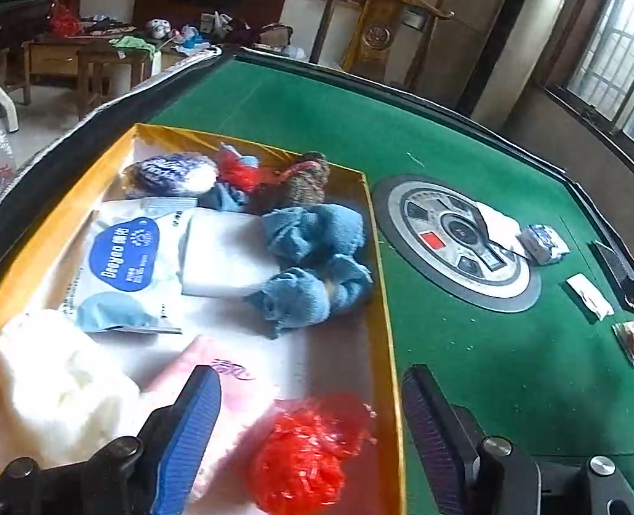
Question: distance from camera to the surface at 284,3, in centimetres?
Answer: 208.2 cm

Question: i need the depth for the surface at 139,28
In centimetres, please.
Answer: 211.6 cm

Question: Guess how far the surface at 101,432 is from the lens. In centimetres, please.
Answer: 13.9 cm

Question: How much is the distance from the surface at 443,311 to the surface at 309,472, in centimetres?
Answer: 21.1 cm

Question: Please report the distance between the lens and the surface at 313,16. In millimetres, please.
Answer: 2130 mm

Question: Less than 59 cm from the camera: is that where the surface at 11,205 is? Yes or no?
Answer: yes

